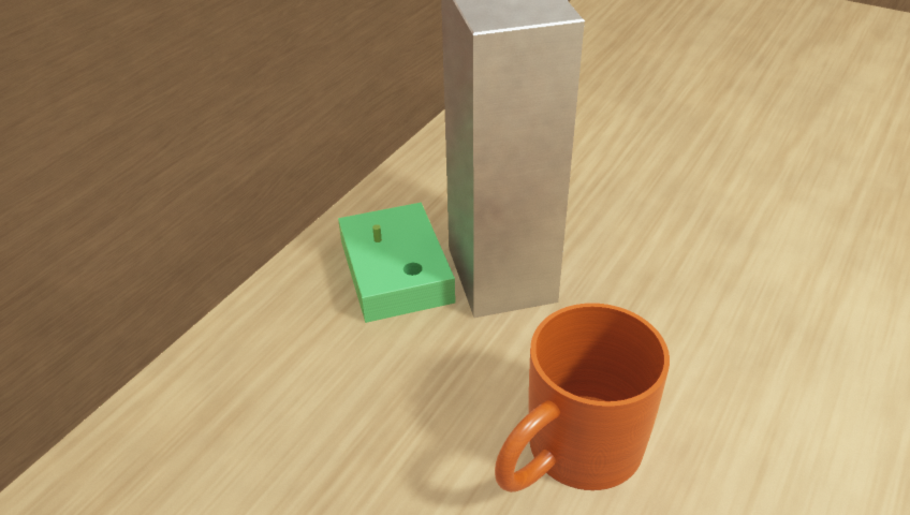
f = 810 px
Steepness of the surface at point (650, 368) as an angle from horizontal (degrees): 89 degrees
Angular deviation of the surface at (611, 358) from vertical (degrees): 2 degrees
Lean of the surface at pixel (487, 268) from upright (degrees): 0 degrees
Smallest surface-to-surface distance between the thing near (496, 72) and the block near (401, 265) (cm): 0.9 cm
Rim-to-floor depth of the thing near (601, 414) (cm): 7.5 cm
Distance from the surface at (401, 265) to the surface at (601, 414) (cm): 20.5 cm
